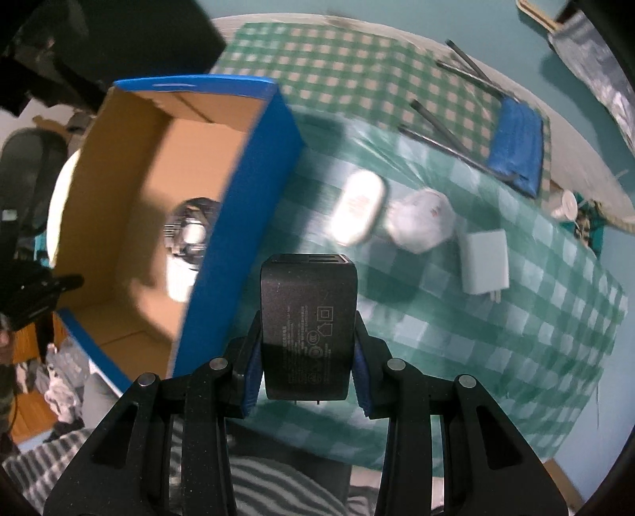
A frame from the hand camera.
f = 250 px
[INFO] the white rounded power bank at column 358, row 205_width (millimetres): 37
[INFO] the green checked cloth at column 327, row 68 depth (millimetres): 574
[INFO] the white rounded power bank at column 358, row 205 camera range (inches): 8.3
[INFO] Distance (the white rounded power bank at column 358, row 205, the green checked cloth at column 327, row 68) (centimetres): 63.3
